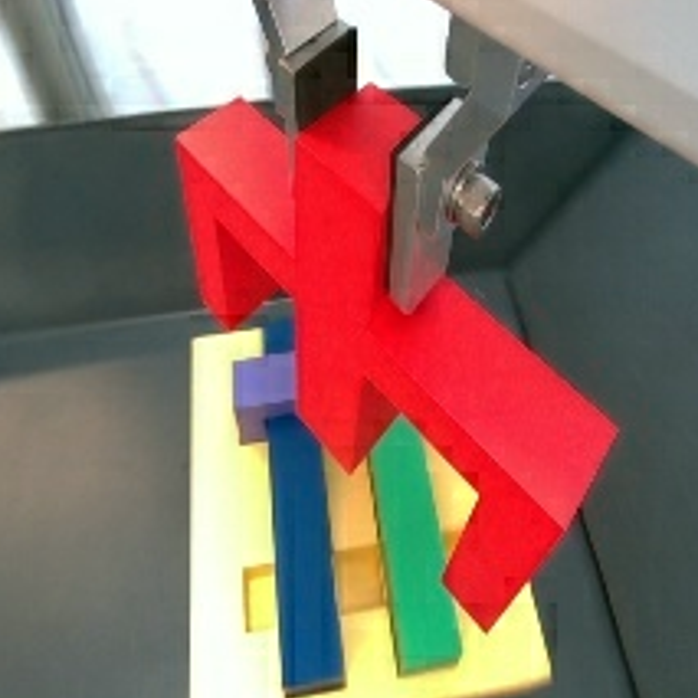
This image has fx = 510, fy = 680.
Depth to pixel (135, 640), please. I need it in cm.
37.8
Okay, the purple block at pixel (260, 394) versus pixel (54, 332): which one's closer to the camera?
purple block at pixel (260, 394)
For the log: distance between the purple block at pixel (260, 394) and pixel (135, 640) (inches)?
6.7
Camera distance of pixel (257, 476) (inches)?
14.9
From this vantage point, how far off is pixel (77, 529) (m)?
0.411
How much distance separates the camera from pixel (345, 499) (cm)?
37.3
